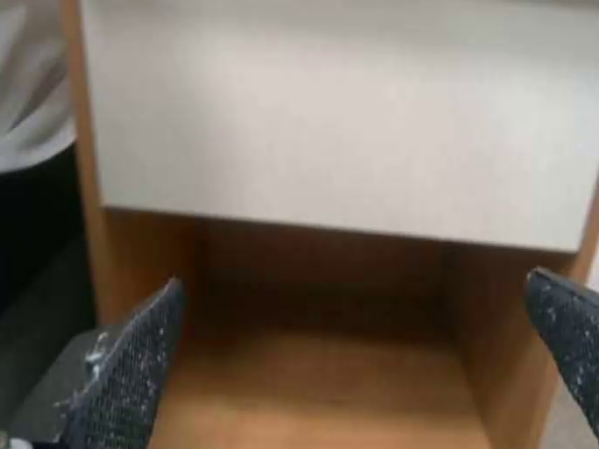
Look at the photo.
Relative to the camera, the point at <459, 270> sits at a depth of 0.57 metres.
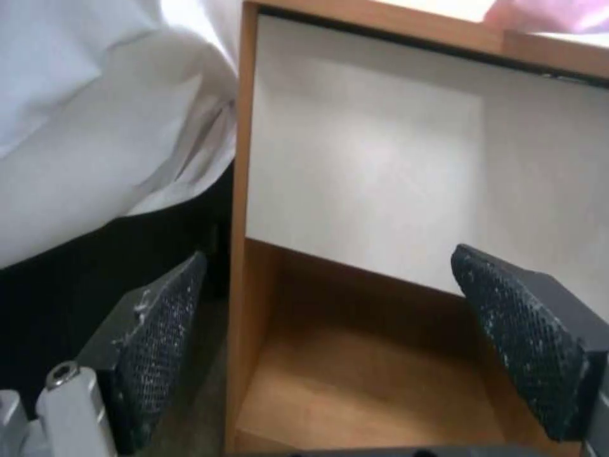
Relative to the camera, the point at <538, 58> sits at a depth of 0.21 metres.
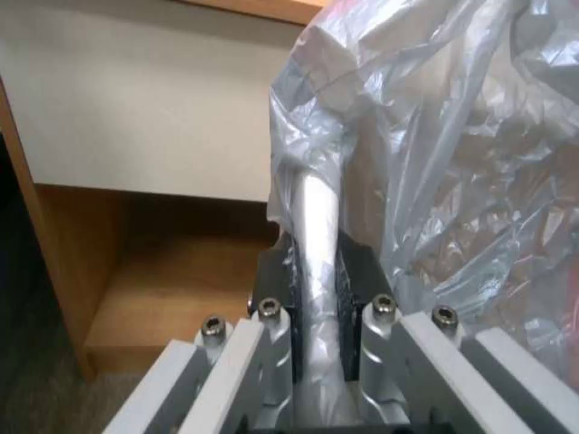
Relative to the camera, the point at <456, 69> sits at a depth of 0.14 metres.
